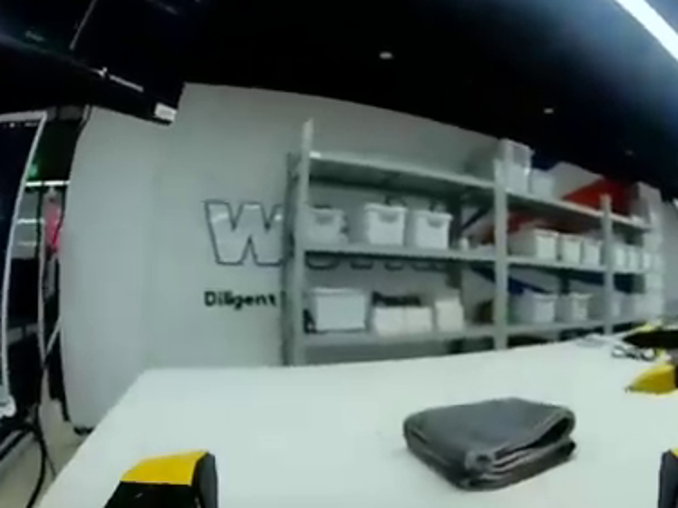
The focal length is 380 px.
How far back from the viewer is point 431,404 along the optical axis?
72.2 cm

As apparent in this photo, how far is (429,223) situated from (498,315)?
92.8 centimetres

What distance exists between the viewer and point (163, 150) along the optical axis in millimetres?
2526

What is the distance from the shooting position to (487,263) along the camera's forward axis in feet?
10.625

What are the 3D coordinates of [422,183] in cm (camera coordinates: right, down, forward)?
(60.8, -53.4, 279.8)

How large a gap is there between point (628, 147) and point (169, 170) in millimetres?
4685

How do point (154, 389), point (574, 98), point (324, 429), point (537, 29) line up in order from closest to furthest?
point (324, 429) → point (154, 389) → point (537, 29) → point (574, 98)

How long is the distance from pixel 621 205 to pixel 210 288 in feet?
16.473

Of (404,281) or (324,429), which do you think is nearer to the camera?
(324,429)

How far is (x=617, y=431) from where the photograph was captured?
44.3 cm

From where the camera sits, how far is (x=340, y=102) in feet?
10.094

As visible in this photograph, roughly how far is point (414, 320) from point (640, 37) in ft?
9.299

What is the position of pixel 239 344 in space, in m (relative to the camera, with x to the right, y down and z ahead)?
(-0.722, 0.612, 2.604)

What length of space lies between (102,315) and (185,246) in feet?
2.555

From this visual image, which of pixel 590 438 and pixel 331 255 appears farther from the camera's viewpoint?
pixel 331 255

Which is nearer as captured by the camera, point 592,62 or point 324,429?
point 324,429

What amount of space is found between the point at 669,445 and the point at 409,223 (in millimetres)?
2226

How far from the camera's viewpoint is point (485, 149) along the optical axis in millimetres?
3567

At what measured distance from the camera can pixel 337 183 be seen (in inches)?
114.31

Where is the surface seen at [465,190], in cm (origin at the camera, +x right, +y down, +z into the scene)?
(99.4, -52.0, 292.6)

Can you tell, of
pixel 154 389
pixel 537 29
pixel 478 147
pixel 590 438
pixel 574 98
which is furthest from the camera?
pixel 478 147

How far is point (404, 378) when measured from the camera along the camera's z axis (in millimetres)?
961

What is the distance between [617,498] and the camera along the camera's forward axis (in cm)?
26.4
